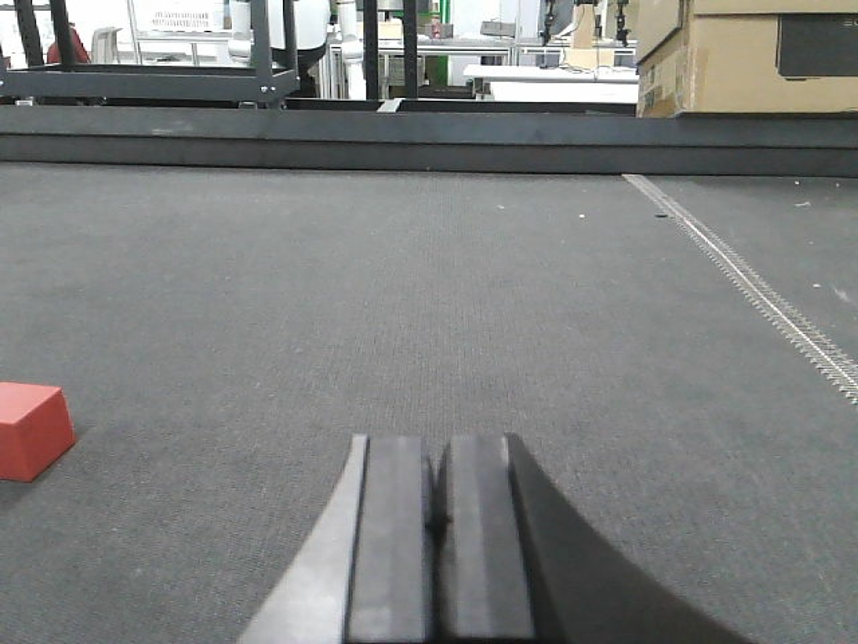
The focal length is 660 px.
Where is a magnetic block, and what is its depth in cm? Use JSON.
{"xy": [36, 432], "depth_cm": 33.2}
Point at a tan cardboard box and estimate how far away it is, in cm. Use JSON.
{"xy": [707, 57], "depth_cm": 86.6}
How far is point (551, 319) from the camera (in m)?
0.508
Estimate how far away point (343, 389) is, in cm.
41.1
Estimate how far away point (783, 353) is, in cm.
46.4
